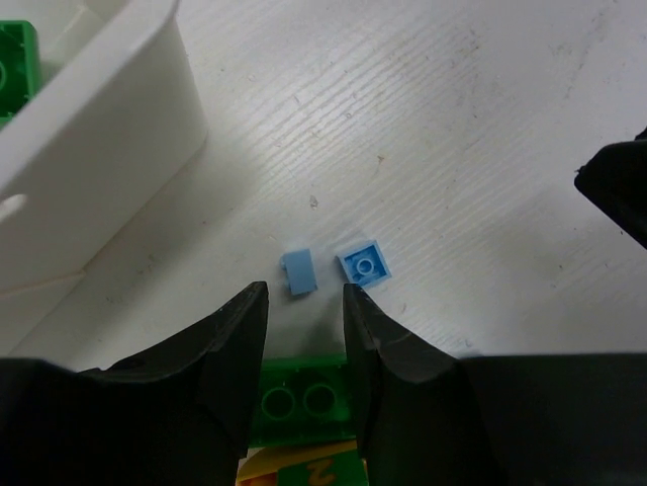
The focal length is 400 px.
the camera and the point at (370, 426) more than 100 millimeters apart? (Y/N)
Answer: N
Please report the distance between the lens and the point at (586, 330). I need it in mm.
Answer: 172
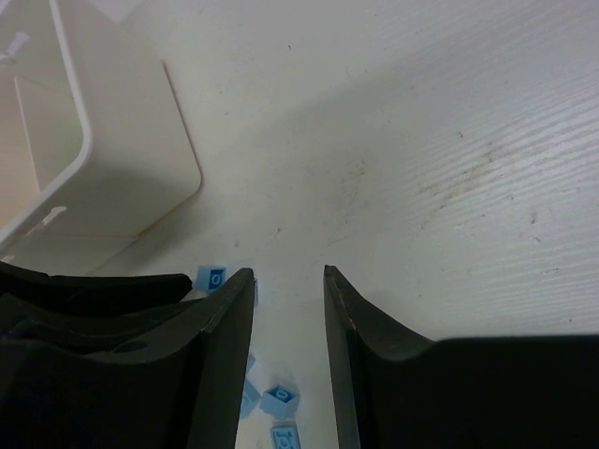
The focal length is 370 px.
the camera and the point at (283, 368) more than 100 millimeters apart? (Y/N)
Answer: Y
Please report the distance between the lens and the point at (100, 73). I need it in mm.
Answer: 201
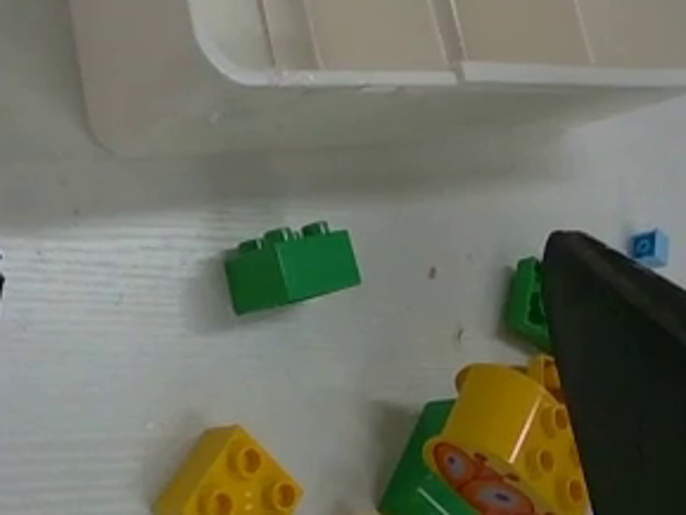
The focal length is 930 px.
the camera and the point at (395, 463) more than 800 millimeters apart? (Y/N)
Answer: N
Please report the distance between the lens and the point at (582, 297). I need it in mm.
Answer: 130
